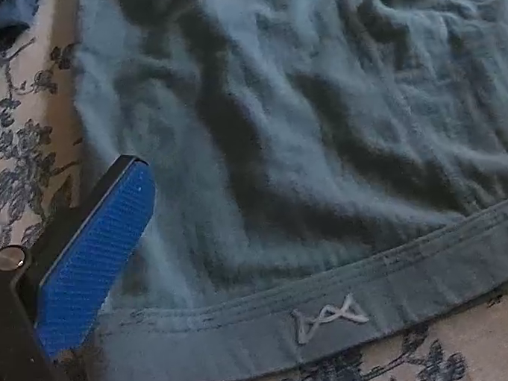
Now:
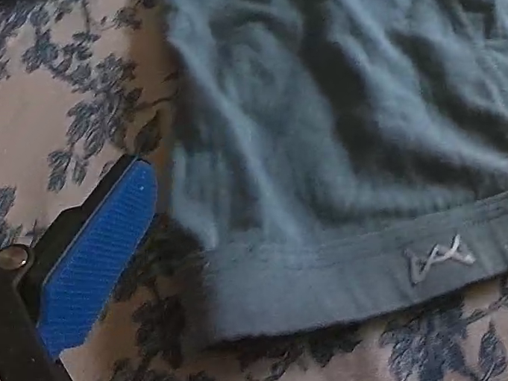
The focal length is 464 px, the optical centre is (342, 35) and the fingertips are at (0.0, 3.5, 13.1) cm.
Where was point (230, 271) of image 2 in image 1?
[118, 334]
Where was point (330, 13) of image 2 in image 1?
[225, 62]
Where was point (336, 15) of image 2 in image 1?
[231, 64]
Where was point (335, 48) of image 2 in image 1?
[229, 100]
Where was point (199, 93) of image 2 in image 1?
[99, 158]
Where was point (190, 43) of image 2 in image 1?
[94, 106]
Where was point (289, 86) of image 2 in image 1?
[185, 144]
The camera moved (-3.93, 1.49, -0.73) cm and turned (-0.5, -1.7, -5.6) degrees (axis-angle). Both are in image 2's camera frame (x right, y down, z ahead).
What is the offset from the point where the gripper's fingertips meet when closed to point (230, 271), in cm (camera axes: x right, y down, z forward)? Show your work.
Same point in image 1: (118, 334)
Lens distortion: too large to triangulate
Depth by eye ≈ 11.1 cm
Right of the camera ≈ -3.0 cm
Down from the camera ≈ 6.4 cm
From the fingertips = (right, down, depth) - fingertips = (-3.0, 6.4, 11.1) - (0.0, 3.5, 13.1) = (-3.0, 2.9, -2.0) cm
If I closed now, would that point be between the fingertips? no
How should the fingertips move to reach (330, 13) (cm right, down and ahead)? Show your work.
Same point in image 1: (225, 62)
Lens distortion: small
With the camera's turn undone = (225, 62) rotated by (0.5, 1.7, 5.6) degrees = (238, 47)
Disparity in x = 238 - 330 = -92 px
Pixels from centre = 238 - 342 = -104 px
Depth = (focal length × move right - pixels from centre × move ahead) / disparity = (464 × (-3.93) - (-104) × (-0.73)) / (-92) = (-1823.52 - 75.92) / (-92) = -1899.44 / (-92) = 20.6 cm
Right of the camera = (x - centre x) × depth / focal length = (330 - 342) × 20.6 / 464 = -0.5 cm
Down from the camera = (y - centre y) × depth / focal length = (13 - 35) × 20.6 / 464 = -1.0 cm
From the fingertips = (right, down, depth) - fingertips = (-0.5, -1.0, 20.6) - (0.0, 3.5, 13.1) = (-0.5, -4.5, 7.5) cm
If I closed now, would that point be between the fingertips? no
